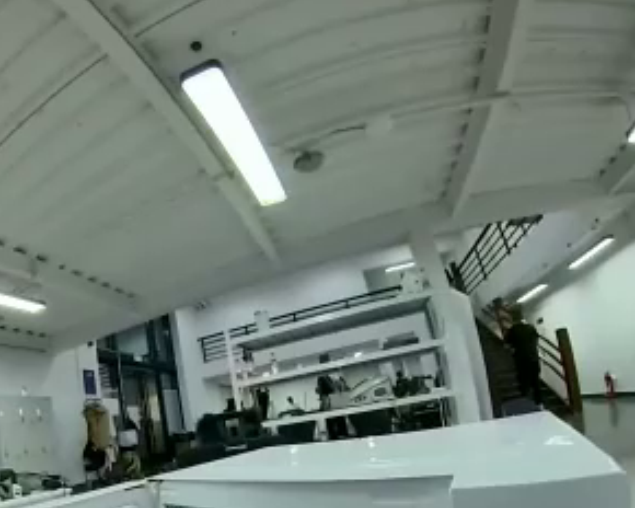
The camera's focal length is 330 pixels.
The z-distance from the camera to pixel x=174, y=147 is 2.2 meters.
The distance from the camera to pixel x=90, y=209 comes out to 2.3 meters.
The estimated depth of pixel x=441, y=351 from the camera is 3.3 meters.
Comparing how far pixel x=255, y=143 and pixel x=49, y=283 are from the camera, the farther is pixel x=49, y=283.
Seen from the camera, pixel x=428, y=130 lies at a depth of 2.9 meters.
The distance from the camera to pixel x=1, y=443 is 2.1 meters.
